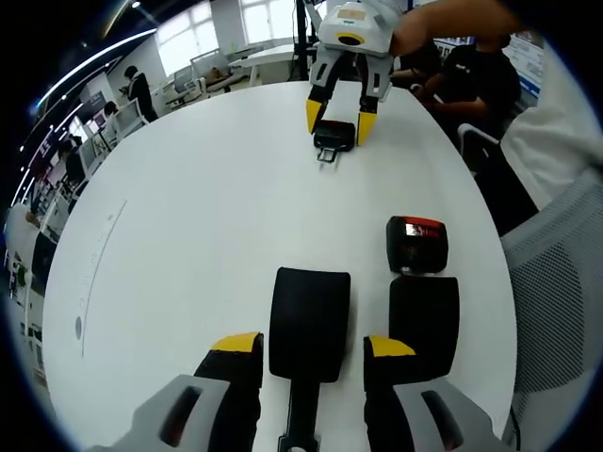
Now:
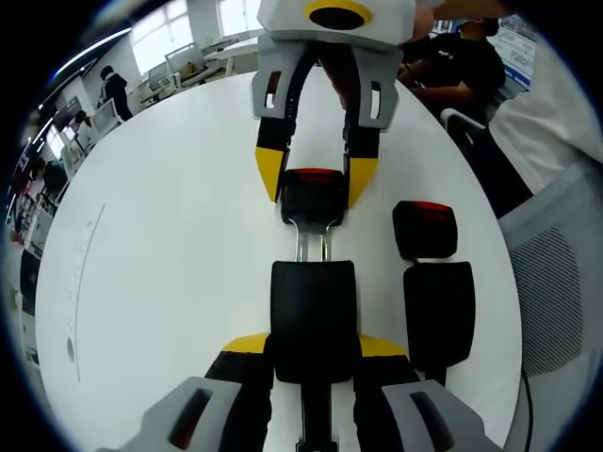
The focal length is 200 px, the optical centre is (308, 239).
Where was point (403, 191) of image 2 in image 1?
[403, 208]
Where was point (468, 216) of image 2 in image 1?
[467, 231]
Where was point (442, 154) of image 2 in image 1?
[449, 173]
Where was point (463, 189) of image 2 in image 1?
[466, 208]
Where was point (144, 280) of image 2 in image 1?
[160, 268]
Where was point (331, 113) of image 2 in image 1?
hidden
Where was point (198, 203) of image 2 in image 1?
[215, 206]
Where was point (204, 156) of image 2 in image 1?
[224, 163]
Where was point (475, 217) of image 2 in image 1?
[475, 236]
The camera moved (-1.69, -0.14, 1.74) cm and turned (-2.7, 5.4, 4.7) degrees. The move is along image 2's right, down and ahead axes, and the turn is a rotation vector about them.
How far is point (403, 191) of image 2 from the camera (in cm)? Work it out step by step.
Match in image 1: (403, 208)
Lens distortion: too large to triangulate
Depth by eye ≈ 17.5 cm
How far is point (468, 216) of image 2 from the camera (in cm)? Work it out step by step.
Match in image 1: (467, 231)
Lens distortion: too large to triangulate
Depth by eye ≈ 16.3 cm
